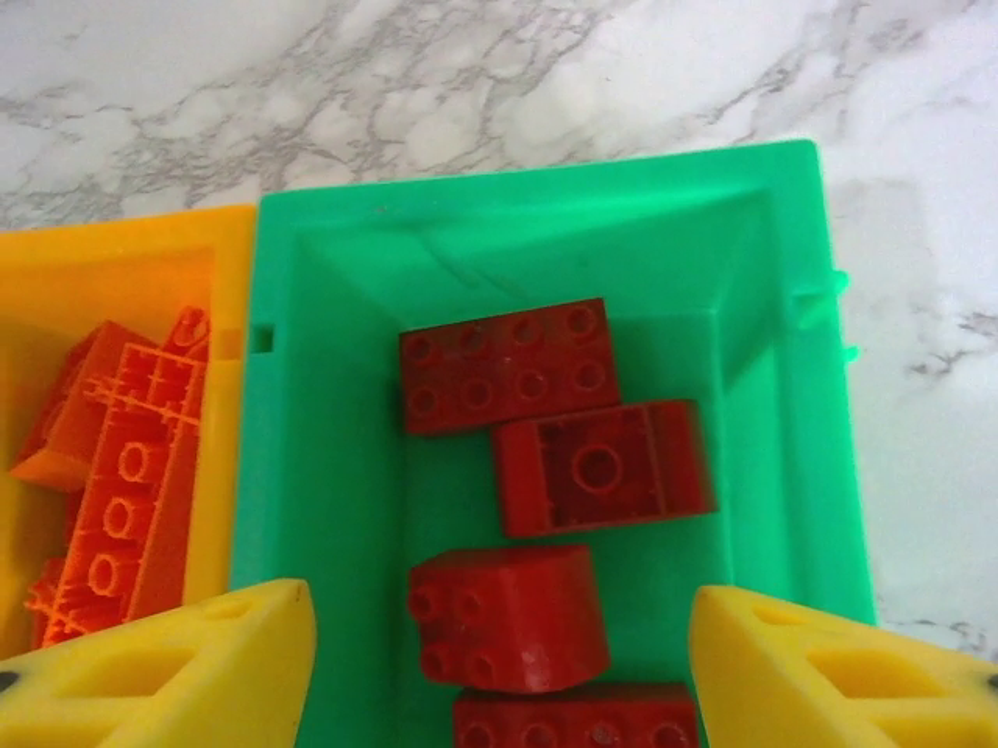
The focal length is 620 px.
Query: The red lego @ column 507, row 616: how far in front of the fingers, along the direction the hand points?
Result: Still 4.5 centimeters.
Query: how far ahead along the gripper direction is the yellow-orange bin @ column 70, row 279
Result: It's 8.9 centimeters.
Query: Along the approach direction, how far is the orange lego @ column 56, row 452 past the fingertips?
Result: 8.0 centimeters.
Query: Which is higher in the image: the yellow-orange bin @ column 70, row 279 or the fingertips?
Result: The yellow-orange bin @ column 70, row 279 is higher in the image.
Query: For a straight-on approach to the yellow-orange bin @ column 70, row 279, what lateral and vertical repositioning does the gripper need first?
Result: Needs 11.7 centimeters left and 2.8 centimeters up to point at the yellow-orange bin @ column 70, row 279.
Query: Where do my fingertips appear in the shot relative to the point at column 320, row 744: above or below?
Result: In the shot, the fingertips are above the point at column 320, row 744.
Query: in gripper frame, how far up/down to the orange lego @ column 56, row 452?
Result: The up/down move of the end effector in its own frame that lines it up with the orange lego @ column 56, row 452 is 2.1 centimeters down.
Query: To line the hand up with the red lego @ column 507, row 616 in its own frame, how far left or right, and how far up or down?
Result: To line the gripper up with the red lego @ column 507, row 616 in its own frame, it should move 0.1 centimeters right and 4.6 centimeters down.
